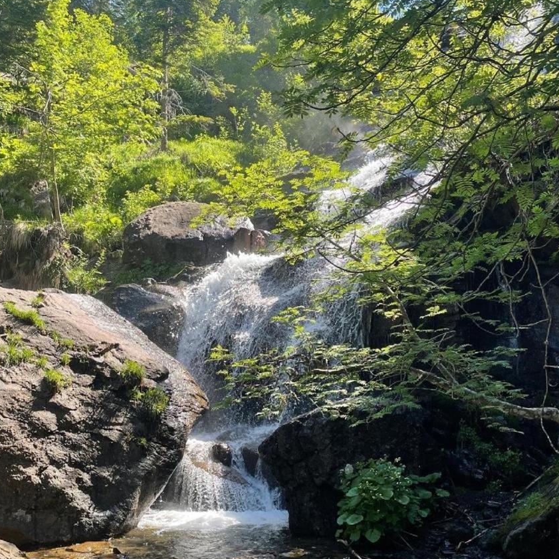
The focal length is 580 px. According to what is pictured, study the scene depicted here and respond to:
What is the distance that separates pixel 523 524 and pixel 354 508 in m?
1.85

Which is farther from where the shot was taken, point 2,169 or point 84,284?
point 2,169

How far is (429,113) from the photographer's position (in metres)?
3.63

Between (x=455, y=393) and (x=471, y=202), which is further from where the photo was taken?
(x=455, y=393)

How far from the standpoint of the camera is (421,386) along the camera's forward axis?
7902mm

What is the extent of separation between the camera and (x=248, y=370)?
6.85m

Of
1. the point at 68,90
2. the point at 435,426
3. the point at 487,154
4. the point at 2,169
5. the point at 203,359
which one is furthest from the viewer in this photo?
the point at 2,169

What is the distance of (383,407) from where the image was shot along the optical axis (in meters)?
7.50

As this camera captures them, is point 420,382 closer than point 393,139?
No

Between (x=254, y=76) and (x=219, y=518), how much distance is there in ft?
80.9

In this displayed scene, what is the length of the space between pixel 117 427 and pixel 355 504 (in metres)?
3.23

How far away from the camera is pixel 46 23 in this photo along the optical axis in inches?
821

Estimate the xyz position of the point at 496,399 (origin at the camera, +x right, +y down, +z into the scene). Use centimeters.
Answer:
(184, 102, 502)

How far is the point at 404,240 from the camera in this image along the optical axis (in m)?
6.95

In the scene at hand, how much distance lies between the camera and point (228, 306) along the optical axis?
43.3 ft

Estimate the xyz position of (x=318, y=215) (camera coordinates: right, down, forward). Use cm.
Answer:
(34, -57, 519)

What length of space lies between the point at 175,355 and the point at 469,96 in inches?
400

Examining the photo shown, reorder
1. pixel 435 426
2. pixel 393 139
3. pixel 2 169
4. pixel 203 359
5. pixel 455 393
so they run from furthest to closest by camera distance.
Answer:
1. pixel 2 169
2. pixel 203 359
3. pixel 435 426
4. pixel 455 393
5. pixel 393 139

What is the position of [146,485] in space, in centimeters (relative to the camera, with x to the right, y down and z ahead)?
(-177, 275, 767)

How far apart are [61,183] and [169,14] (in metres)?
10.3

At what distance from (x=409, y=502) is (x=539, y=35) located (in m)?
5.64

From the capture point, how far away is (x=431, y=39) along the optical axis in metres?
3.36

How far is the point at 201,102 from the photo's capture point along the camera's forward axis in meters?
29.0
